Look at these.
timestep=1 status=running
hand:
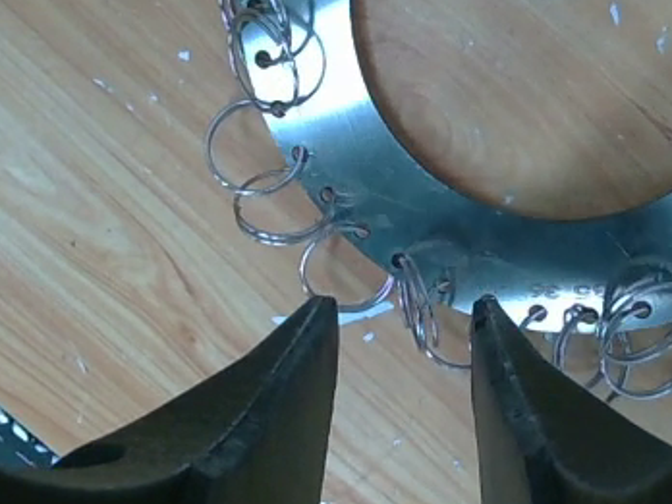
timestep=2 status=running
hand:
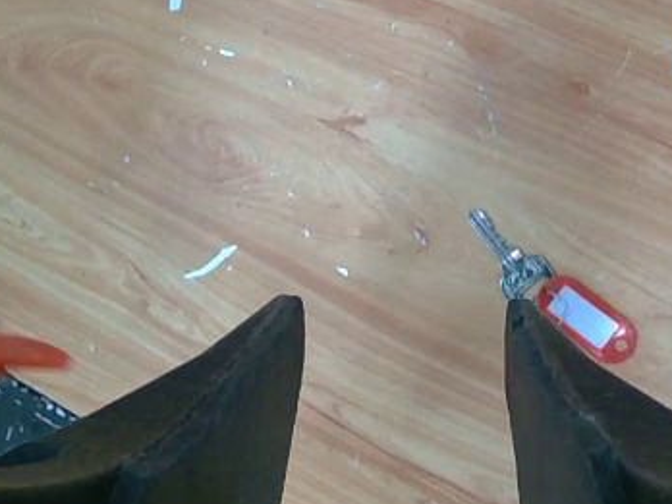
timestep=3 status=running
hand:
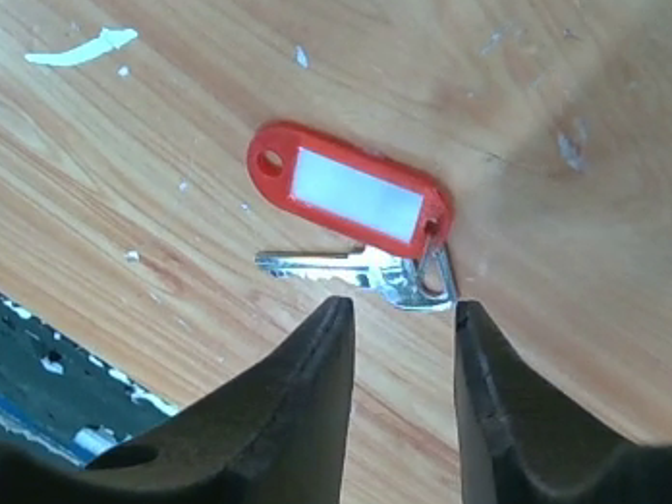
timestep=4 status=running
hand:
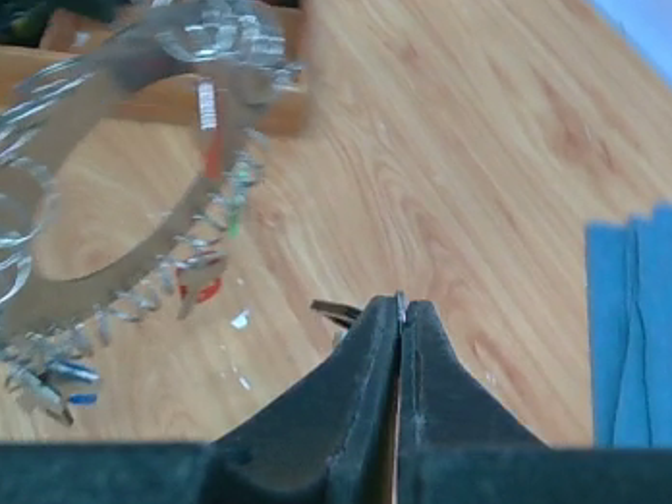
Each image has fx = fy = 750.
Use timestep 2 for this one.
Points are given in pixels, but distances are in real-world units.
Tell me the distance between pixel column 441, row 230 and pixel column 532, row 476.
24.4 centimeters.
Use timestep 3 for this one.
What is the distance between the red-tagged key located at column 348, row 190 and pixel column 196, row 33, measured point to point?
4.6 centimeters.
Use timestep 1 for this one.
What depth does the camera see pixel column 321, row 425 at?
13.2 centimeters.
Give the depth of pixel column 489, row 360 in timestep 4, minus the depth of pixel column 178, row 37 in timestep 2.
8.6 centimeters.
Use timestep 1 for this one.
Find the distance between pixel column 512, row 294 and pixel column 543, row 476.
10.8 centimeters.
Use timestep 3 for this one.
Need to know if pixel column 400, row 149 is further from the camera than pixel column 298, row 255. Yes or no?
No.
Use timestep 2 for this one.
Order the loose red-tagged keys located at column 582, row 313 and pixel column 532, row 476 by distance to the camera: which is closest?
Pixel column 532, row 476.
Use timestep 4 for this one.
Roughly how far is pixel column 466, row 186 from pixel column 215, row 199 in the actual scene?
33.0 centimeters.
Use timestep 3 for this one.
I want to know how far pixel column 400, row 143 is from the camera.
15.9 centimeters.
